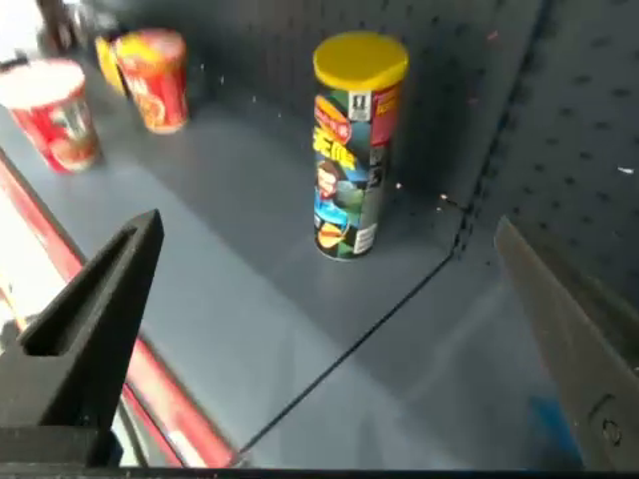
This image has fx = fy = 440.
In camera coordinates, the standing can at x=349, y=147 has a depth of 14.3 inches.
The scene depth at the spot at pixel x=308, y=218 is 19.9 inches.
The standing can at x=349, y=147 lies at a distance from the spot at pixel x=433, y=27 of about 4.7 inches.
